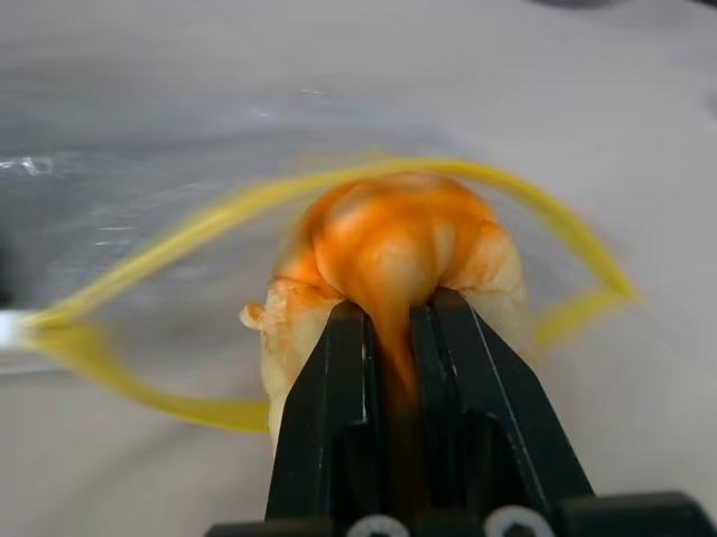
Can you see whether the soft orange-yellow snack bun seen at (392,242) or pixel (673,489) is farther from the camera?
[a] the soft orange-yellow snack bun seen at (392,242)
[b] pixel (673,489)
b
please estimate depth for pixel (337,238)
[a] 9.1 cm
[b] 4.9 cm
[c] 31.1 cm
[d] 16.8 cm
a
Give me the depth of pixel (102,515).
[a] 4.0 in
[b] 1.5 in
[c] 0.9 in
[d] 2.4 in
a
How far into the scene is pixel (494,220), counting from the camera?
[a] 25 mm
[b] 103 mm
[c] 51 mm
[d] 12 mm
b
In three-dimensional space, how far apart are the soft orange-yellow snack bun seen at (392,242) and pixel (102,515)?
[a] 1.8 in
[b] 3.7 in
b
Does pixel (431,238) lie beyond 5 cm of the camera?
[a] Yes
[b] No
a
